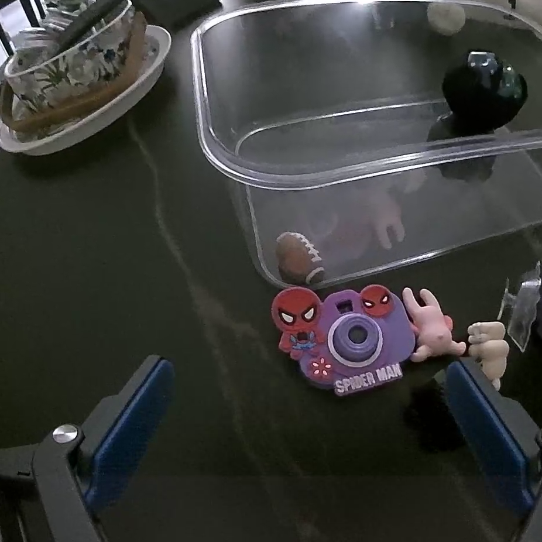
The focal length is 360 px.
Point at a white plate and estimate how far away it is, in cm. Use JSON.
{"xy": [118, 110], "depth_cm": 26.1}
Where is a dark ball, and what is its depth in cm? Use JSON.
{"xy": [483, 93], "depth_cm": 20.6}
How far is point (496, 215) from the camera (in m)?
0.21
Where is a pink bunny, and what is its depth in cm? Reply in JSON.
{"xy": [431, 330], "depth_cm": 16.3}
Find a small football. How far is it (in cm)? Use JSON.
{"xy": [299, 257], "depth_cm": 17.7}
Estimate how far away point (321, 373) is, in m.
0.15
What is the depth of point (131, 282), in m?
0.19
